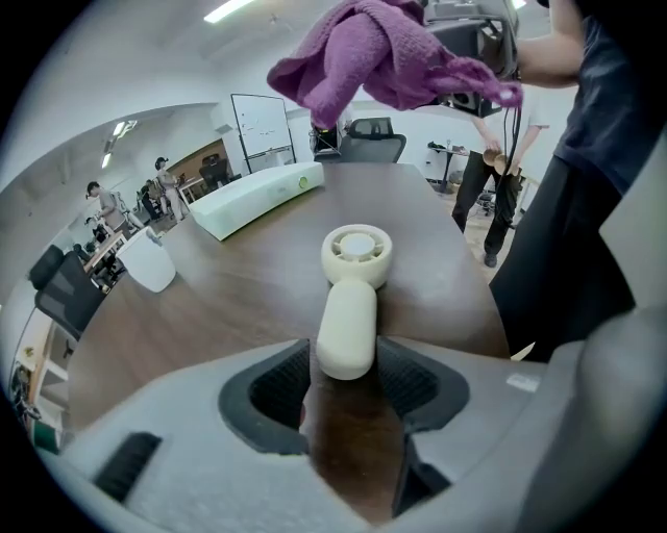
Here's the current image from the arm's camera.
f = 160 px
<question>The dark brown wooden table at 207,311 is how far from pixel 334,380? Answer in cm.</question>
<answer>Best guess: 17 centimeters.</answer>
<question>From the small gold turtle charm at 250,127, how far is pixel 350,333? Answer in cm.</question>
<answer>I can't spot any small gold turtle charm.</answer>
<question>Let me know the depth of the small cream plastic handheld fan at 349,303. Answer in cm.</question>
<answer>11 centimeters or so.</answer>
